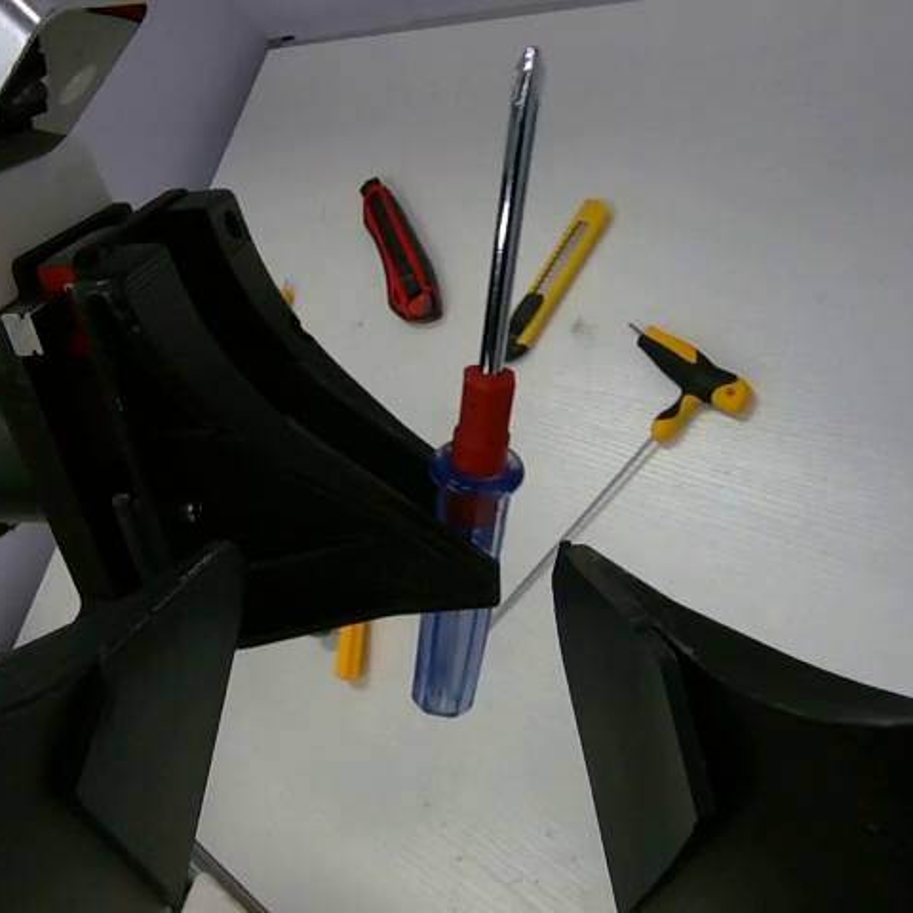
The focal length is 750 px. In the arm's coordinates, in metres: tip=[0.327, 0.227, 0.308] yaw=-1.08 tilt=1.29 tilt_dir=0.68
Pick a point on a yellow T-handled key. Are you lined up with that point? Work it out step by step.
Yellow T-handled key: pixel (704, 398)
Spot straight below the gripper: (729, 675)
Offset right in the image ≈ 0.011 m, ignoring height (the point only appears left of the landing spot because of the viewpoint)
Offset up in the image ≈ 0.150 m
Image right, in the arm's axes = (cos(yaw), sin(yaw)) = (cos(-1.08), sin(-1.08)) = (0.471, -0.882)
Image up, in the arm's axes = (-sin(yaw), cos(yaw)) = (0.882, 0.471)
Move = offset right * image right + offset up * image up = 0.011 * (0.471, -0.882) + 0.150 * (0.882, 0.471) = (0.137, 0.061) m
New position = tip + move = (0.327, 0.227) + (0.137, 0.061) = (0.464, 0.288) m
Distance to move = sqrt(0.137^2 + 0.061^2) = 0.150 m
Lined up (within 0.02 m)? 0.150 >= 0.02, so no
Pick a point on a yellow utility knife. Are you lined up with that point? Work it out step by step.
Yellow utility knife: pixel (554, 284)
Spot straight below the gripper: (729, 675)
Offset right in the image ≈ -0.070 m
Offset up in the image ≈ 0.257 m
Image right, in the arm's axes = (cos(yaw), sin(yaw)) = (cos(-1.08), sin(-1.08)) = (0.471, -0.882)
Image up, in the arm's axes = (-sin(yaw), cos(yaw)) = (0.882, 0.471)
Move = offset right * image right + offset up * image up = -0.070 * (0.471, -0.882) + 0.257 * (0.882, 0.471) = (0.194, 0.183) m
New position = tip + move = (0.327, 0.227) + (0.194, 0.183) = (0.521, 0.410) m
Distance to move = sqrt(0.194^2 + 0.183^2) = 0.267 m
Lined up (within 0.02 m)? 0.267 >= 0.02, so no
